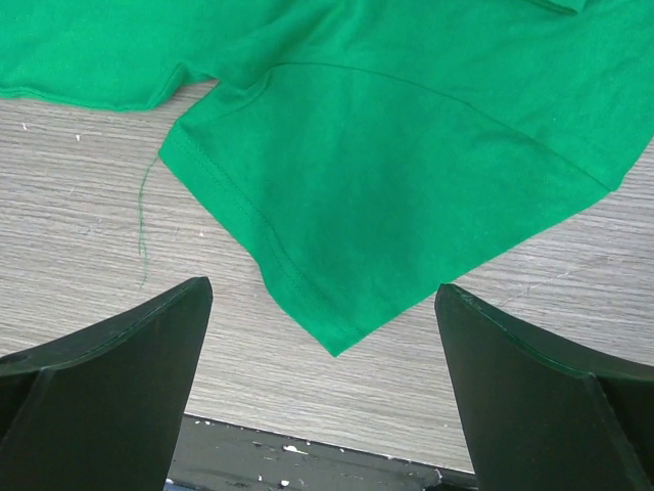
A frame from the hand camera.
Quick one: depth of the surface at (542, 430)? In centimeters, please. Reply in plain English. -> About 7.7 centimeters.
Quick one: depth of the surface at (592, 34)? In centimeters, please. Reply in plain English. -> About 18.6 centimeters.
Quick one: depth of the surface at (216, 87)? In centimeters, please. Reply in plain English. -> About 21.5 centimeters.
Quick one: depth of the surface at (156, 228)? In centimeters, please. Reply in plain English. -> About 24.0 centimeters.
Quick one: depth of the surface at (342, 410)? In centimeters, please. Reply in plain English. -> About 25.2 centimeters.
Quick one: depth of the surface at (507, 38)? In centimeters, please. Reply in plain English. -> About 19.1 centimeters.
